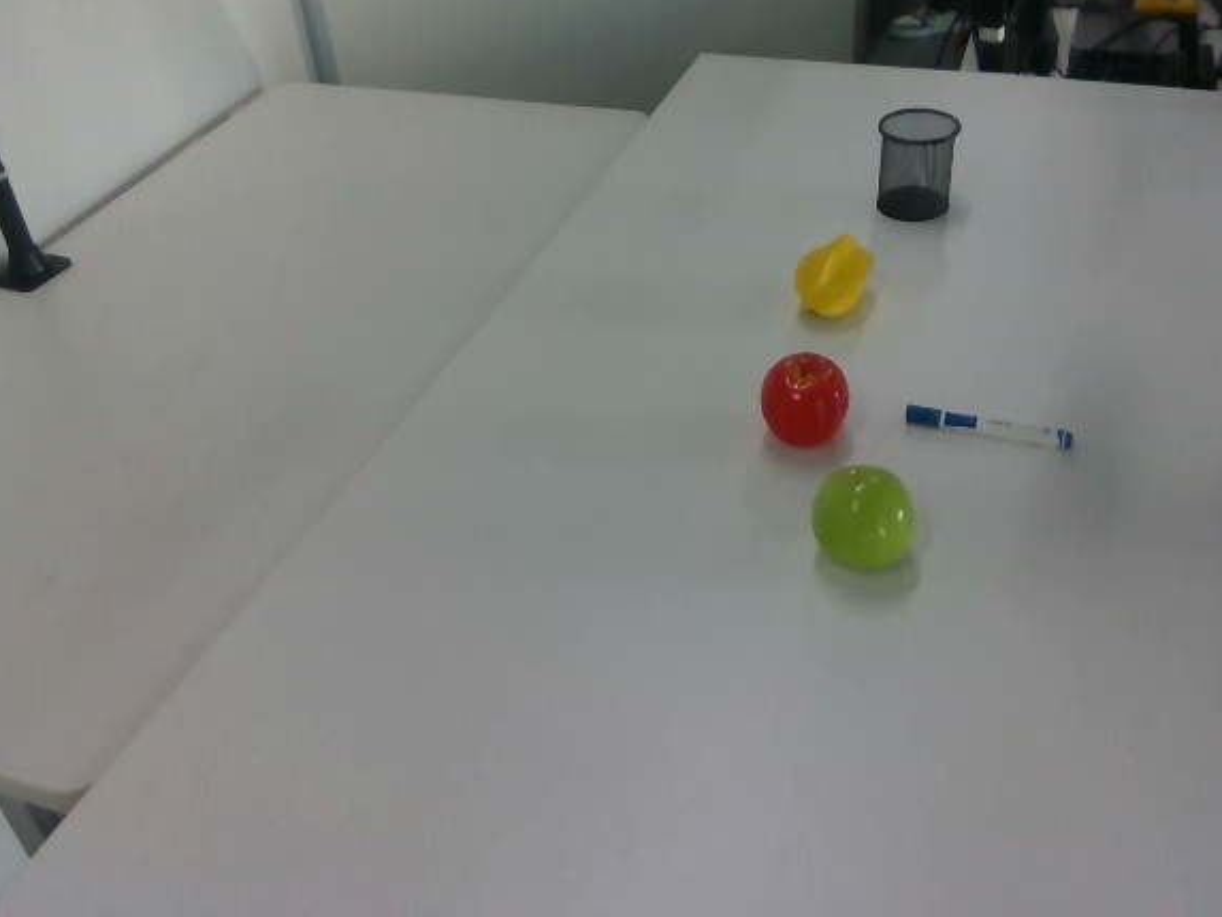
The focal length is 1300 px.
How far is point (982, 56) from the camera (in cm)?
102.7
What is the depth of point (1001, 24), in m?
0.993
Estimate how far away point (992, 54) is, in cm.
102.1
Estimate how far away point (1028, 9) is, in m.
1.089
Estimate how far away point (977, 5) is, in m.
0.996
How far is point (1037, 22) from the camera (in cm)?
109.0
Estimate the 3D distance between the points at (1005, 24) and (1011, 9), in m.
0.013
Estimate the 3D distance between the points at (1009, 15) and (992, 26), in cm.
2.0
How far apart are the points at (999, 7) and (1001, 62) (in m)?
0.056
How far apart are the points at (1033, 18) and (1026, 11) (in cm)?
0.8
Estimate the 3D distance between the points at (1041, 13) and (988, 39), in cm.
9.9
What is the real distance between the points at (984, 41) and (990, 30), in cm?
1.0
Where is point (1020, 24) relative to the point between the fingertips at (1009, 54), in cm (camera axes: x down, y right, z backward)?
-3.3, 1.7, -2.7
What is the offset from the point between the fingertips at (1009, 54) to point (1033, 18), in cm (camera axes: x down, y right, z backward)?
-3.5, 2.5, -1.9
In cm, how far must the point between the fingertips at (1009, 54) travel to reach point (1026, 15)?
4.8
